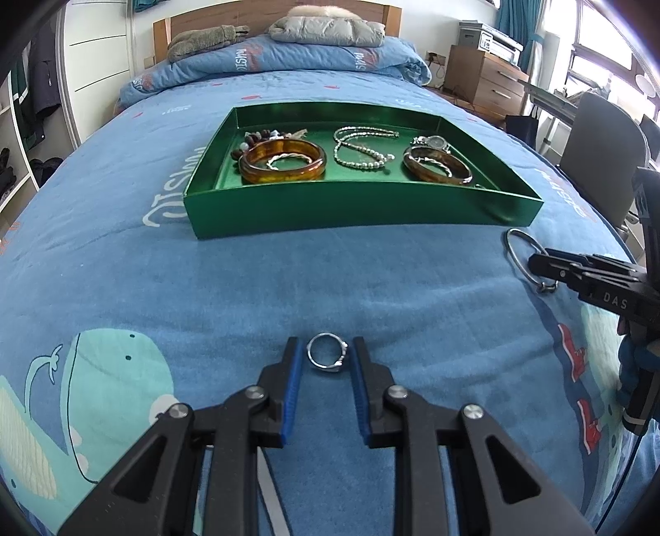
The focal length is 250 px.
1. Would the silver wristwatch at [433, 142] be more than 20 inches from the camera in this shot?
nope
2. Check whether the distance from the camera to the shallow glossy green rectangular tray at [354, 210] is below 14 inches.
yep
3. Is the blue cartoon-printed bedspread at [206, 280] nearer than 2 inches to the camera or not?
nope
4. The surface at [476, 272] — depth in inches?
5.8 inches
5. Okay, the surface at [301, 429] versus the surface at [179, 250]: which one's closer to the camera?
the surface at [301, 429]
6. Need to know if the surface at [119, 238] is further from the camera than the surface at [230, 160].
nope
